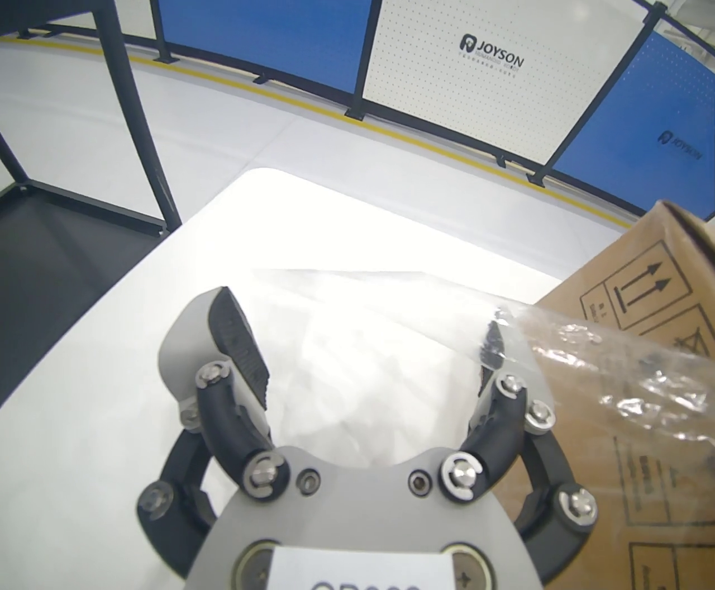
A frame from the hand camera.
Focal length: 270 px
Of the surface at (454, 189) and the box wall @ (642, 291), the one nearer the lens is the box wall @ (642, 291).
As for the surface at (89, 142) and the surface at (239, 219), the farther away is the surface at (89, 142).
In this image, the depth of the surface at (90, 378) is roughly 16.1 centimetres.
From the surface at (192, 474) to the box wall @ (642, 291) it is 19.4 centimetres.
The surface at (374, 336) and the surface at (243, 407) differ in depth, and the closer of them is the surface at (243, 407).
